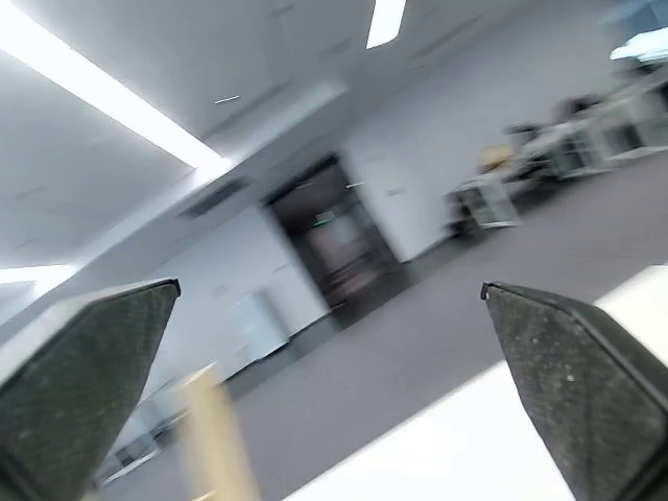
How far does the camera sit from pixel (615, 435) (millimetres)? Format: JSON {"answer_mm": 59}
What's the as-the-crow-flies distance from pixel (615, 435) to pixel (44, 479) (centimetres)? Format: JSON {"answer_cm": 10.8}
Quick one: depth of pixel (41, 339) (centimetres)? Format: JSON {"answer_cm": 6.0}
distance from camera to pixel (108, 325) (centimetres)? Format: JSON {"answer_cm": 7.1}
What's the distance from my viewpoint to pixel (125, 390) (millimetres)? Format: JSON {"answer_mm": 76}
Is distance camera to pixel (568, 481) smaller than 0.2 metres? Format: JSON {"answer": true}
